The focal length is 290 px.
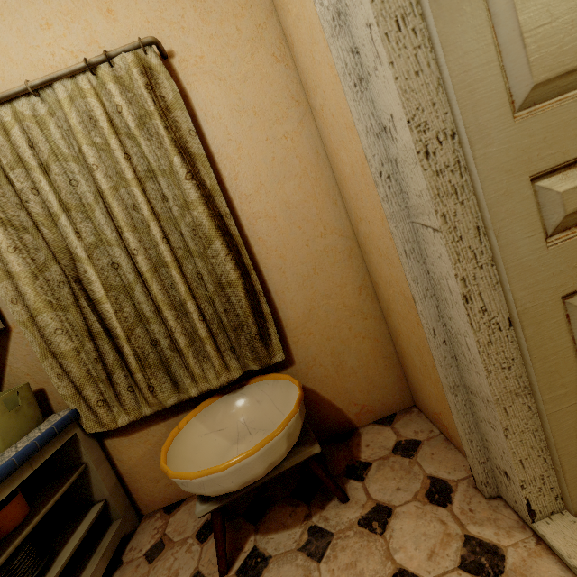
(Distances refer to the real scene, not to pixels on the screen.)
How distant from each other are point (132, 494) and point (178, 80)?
2.38 meters

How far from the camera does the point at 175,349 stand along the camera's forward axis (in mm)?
1564

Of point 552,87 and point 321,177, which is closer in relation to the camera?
point 552,87

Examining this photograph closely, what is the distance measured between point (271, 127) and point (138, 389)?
158 cm

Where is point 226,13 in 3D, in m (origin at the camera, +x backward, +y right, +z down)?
(-1.48, -0.32, -1.41)

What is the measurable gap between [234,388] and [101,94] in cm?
166

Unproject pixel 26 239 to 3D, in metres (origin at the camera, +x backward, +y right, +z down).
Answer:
(-1.48, -1.35, -0.25)

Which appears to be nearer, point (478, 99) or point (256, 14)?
point (478, 99)

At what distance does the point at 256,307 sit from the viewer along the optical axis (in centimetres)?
156

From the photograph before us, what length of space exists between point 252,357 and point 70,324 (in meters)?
1.00

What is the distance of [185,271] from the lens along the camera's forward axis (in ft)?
4.99

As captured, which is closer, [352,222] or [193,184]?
[193,184]

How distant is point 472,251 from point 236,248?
106cm

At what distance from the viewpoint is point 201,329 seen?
5.09 ft

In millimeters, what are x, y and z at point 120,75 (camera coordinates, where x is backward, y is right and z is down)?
(-1372, -800, -1014)

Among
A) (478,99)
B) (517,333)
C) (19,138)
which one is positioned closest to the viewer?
(478,99)

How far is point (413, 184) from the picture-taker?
0.88 metres

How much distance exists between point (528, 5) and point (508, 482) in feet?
4.78

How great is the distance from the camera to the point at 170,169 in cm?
141

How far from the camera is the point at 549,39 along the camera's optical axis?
765mm

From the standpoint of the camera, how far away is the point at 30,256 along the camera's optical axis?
1487mm

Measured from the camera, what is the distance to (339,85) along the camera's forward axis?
1.12 metres

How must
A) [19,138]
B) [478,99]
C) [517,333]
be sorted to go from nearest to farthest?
[478,99] < [517,333] < [19,138]
